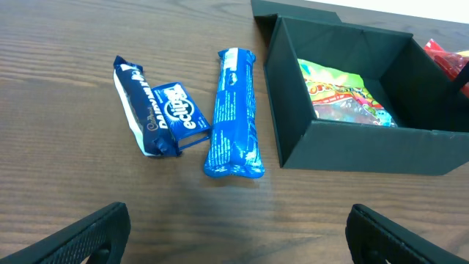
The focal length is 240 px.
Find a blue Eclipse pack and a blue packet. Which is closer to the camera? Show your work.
Blue Eclipse pack: at (186, 121), depth ≈ 24.5 cm
Blue packet: at (233, 157), depth ≈ 22.1 cm
Compare the depths: 22.1 < 24.5
Closer: blue packet
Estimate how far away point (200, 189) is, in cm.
22.6
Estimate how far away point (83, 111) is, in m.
0.260
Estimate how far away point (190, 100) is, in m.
0.266
